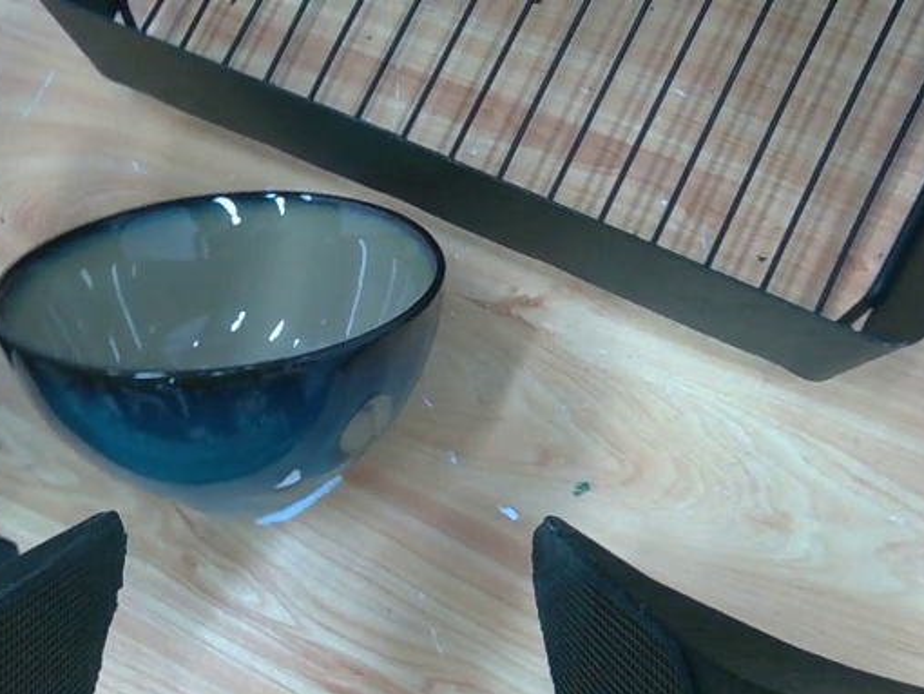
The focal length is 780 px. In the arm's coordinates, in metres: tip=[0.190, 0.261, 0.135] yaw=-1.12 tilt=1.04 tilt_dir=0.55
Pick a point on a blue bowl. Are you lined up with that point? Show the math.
Blue bowl: pixel (254, 406)
Spot straight below the gripper: (400, 545)
Gap right in the picture ~ -0.020 m
Gap up in the picture ~ 0.029 m
Picture right, in the arm's axes = (cos(yaw), sin(yaw)) = (cos(-1.12), sin(-1.12)) = (0.436, -0.900)
Picture up, in the arm's axes = (-sin(yaw), cos(yaw)) = (0.900, 0.436)
Move = gap right * picture right + gap up * picture up = -0.020 * (0.436, -0.900) + 0.029 * (0.900, 0.436) = (0.017, 0.031) m
Goal = tip + move = (0.190, 0.261) + (0.017, 0.031) = (0.207, 0.292) m
Distance to move = sqrt(0.017**2 + 0.031**2) = 0.035 m
Lined up (within 0.02 m)? 0.035 >= 0.02, so no
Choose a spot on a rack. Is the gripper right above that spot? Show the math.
Rack: pixel (750, 158)
Spot straight below the gripper: (400, 545)
Gap right in the picture ~ 0.122 m
Gap up in the picture ~ 0.131 m
Picture right, in the arm's axes = (cos(yaw), sin(yaw)) = (cos(-1.12), sin(-1.12)) = (0.436, -0.900)
Picture up, in the arm's axes = (-sin(yaw), cos(yaw)) = (0.900, 0.436)
Move = gap right * picture right + gap up * picture up = 0.122 * (0.436, -0.900) + 0.131 * (0.900, 0.436) = (0.171, -0.053) m
Goal = tip + move = (0.190, 0.261) + (0.171, -0.053) = (0.361, 0.208) m
Distance to move = sqrt(0.171**2 + (-0.053)**2) = 0.179 m
Lined up (within 0.02 m)? 0.179 >= 0.02, so no
